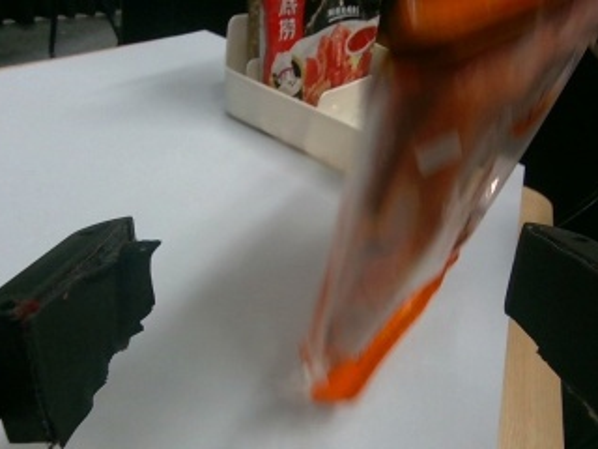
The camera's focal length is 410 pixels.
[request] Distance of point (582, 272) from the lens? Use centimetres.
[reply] ~7.1 cm
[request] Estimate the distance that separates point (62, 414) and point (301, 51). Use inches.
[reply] ~14.9 in
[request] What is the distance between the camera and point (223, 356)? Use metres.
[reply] ~0.212 m
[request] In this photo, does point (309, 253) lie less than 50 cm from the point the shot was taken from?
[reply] yep
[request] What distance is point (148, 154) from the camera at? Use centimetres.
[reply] ~33.6 cm
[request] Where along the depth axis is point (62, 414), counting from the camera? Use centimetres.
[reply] ~6.3 cm
